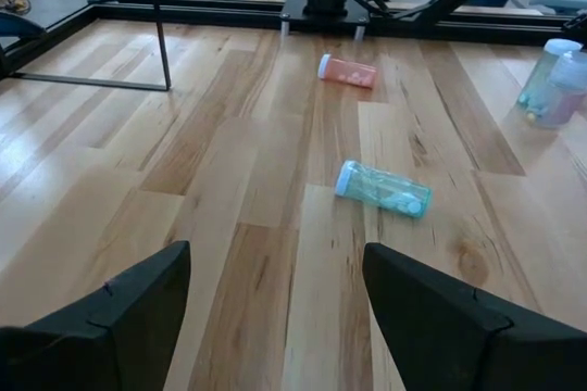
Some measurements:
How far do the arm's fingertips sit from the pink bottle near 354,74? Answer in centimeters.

33.4 centimeters

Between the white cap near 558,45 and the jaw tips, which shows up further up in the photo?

the white cap near 558,45

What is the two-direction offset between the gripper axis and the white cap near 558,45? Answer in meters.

right 0.267 meters, up 0.078 meters

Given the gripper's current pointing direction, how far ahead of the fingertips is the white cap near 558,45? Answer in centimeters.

25.1 centimeters

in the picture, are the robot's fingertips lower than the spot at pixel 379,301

no

